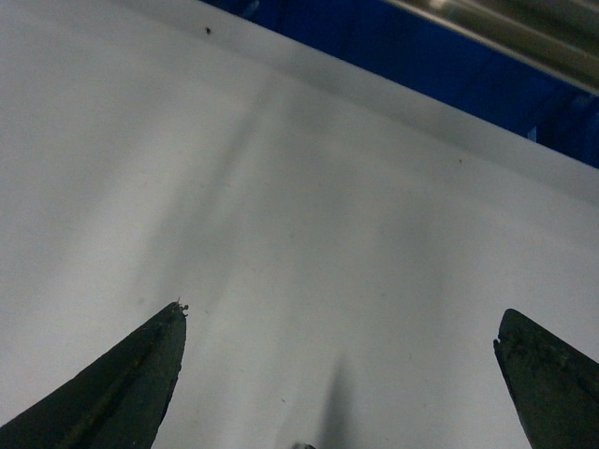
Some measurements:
When the surface at (57, 127) and the surface at (62, 344) are compared by camera distance, the farther is the surface at (57, 127).
When the surface at (159, 380) and the surface at (323, 261) are compared by camera distance, the farther is the surface at (323, 261).
The z-distance from the camera to the surface at (86, 238) is 0.19 m.
From the viewpoint of this photo, the surface at (374, 331) is 0.20 m away.
From the lens, the surface at (62, 221) is about 0.19 m away.
